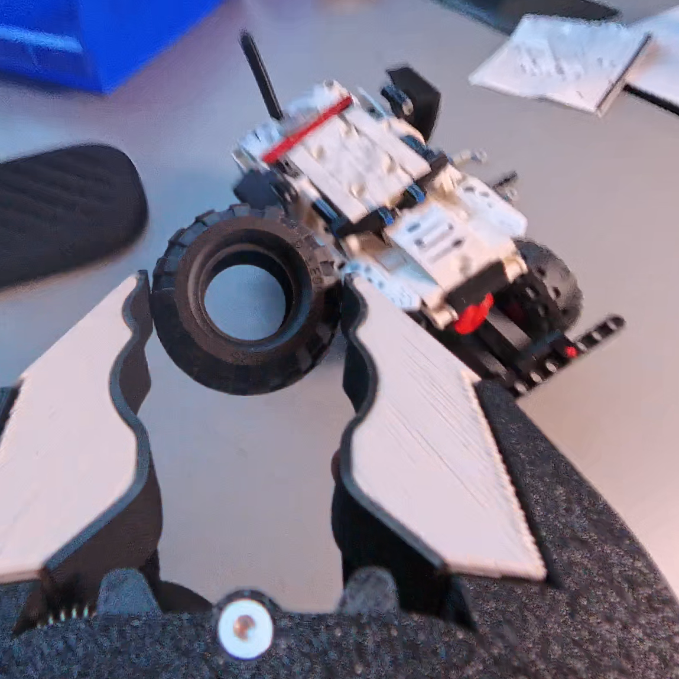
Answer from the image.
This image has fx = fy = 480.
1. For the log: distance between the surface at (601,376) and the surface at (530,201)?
0.135 metres
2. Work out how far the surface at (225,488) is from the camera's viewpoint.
0.219 metres
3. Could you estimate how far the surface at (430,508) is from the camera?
0.074 metres
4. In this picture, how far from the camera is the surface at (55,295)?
0.274 metres
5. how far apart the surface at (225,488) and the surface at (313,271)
0.132 metres
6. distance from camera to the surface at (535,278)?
0.234 metres
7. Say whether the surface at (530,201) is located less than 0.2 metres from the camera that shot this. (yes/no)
No
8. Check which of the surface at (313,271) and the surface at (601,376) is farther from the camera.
The surface at (601,376)
